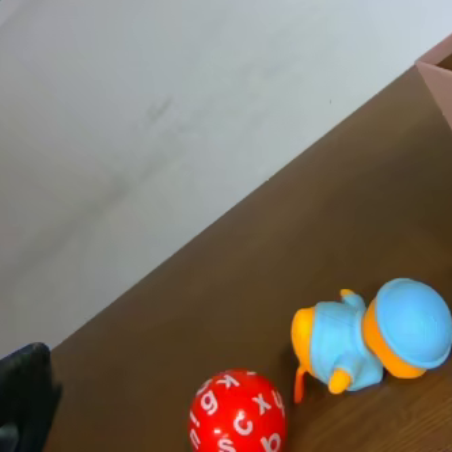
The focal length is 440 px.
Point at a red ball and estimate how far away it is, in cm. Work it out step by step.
Location: (236, 409)
Edge pixels: (190, 411), (284, 411)
Apparent span = 284 − 190 = 94 px
True span ≈ 5.9 cm
Distance = focal length × true span / apparent span = 440 × 5.9 / 94 = 27.6 cm
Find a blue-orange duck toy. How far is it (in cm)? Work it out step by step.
Location: (354, 338)
Edge pixels: (295, 351), (450, 318)
Apparent span = √((450 − 295)² + (351 − 318)²) = 158 px
True span ≈ 10.1 cm
Distance = focal length × true span / apparent span = 440 × 10.1 / 158 = 28.1 cm
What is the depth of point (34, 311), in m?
0.663
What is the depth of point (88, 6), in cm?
51.8
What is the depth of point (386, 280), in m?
0.347
